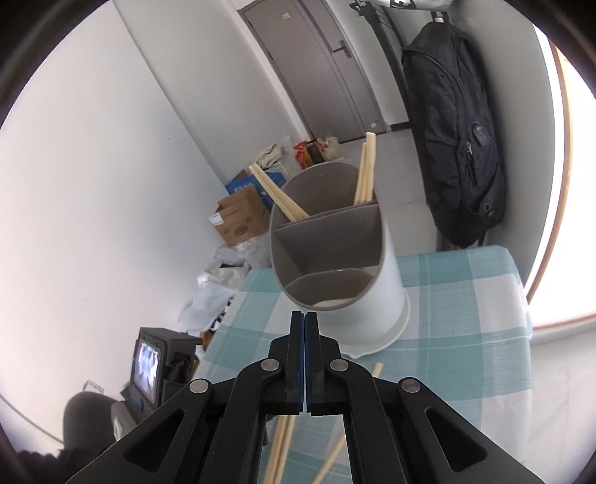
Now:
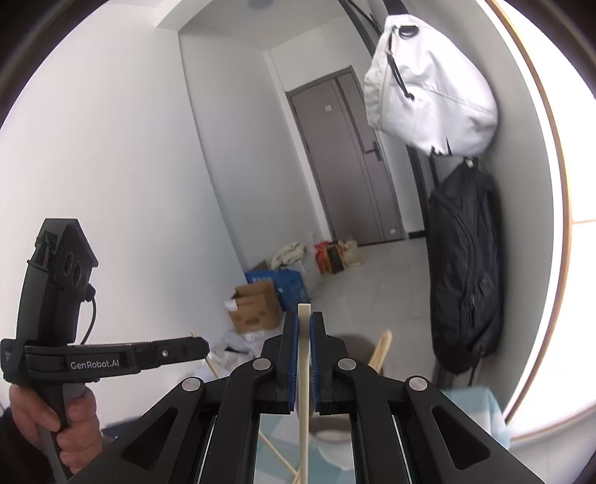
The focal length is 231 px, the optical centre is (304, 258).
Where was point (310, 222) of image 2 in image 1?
[285, 127]
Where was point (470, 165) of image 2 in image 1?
[441, 21]
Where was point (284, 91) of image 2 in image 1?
[235, 10]
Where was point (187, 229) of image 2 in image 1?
[156, 157]
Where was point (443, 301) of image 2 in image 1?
[435, 152]
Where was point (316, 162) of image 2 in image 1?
[282, 68]
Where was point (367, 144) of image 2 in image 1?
[333, 43]
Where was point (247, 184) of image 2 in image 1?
[211, 101]
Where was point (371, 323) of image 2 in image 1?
hidden
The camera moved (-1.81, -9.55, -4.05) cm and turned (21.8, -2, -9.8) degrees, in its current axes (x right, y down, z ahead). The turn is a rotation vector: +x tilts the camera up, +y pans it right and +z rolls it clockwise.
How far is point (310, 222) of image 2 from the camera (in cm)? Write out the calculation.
Same point in image 1: (285, 127)
Lens distortion: too large to triangulate
Estimated depth ≈ 245.4 cm
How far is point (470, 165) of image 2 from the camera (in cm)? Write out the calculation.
Same point in image 1: (441, 21)
Lens distortion: too large to triangulate
Estimated depth ≈ 35.0 cm
